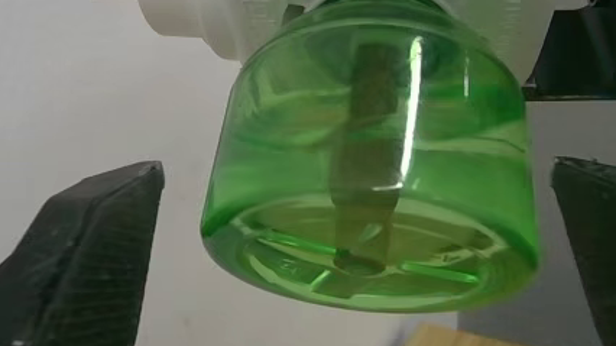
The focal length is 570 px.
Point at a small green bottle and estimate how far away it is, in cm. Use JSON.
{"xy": [372, 188], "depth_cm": 6.6}
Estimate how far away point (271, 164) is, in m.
0.071
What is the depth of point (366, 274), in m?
0.079
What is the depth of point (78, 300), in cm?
6.5
